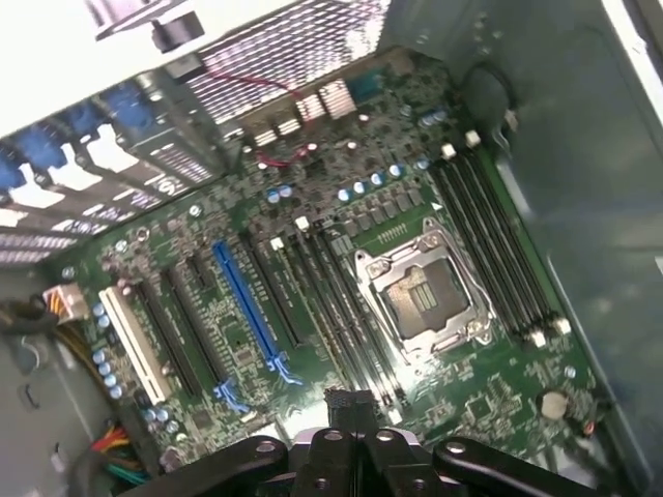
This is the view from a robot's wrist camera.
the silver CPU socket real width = 75 mm
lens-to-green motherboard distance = 300 mm
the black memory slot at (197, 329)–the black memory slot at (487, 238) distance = 219 mm
